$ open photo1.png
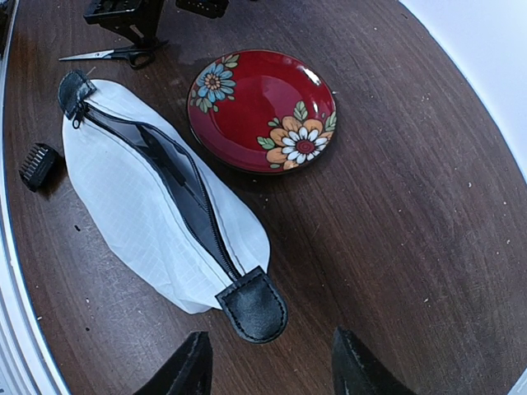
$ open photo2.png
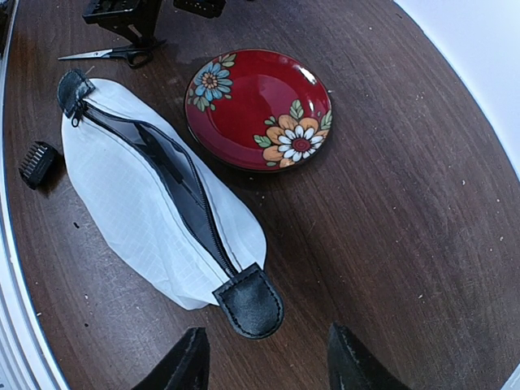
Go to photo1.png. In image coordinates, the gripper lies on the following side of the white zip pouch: right.
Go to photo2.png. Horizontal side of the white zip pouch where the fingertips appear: right
